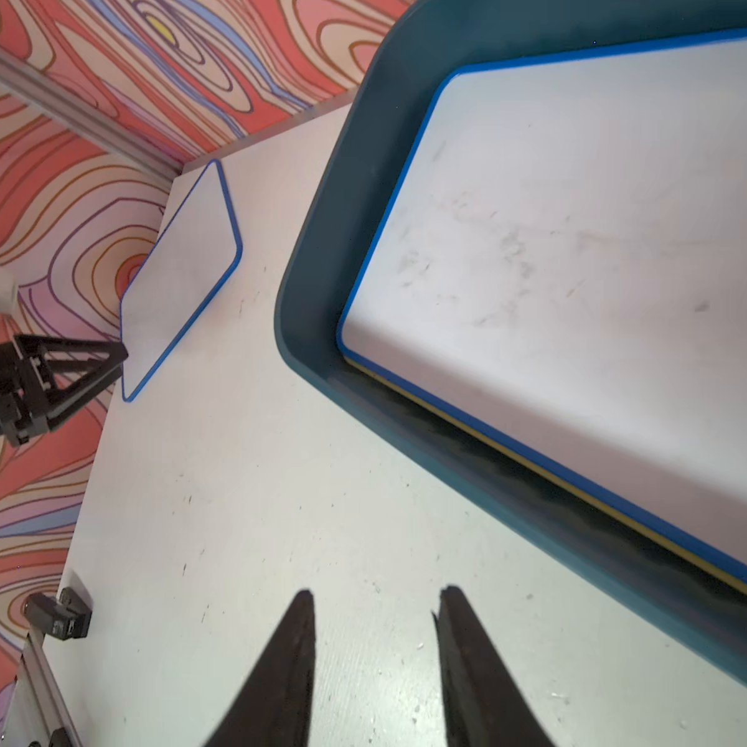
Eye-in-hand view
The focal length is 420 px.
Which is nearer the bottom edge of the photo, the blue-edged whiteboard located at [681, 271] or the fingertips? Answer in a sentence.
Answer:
The fingertips are nearer the bottom of the photo than the blue-edged whiteboard located at [681, 271].
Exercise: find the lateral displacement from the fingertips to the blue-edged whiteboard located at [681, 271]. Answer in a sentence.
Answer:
That's 13.1 cm to the right.
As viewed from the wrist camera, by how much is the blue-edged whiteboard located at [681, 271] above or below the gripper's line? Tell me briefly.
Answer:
Target offset 4.3 cm up.
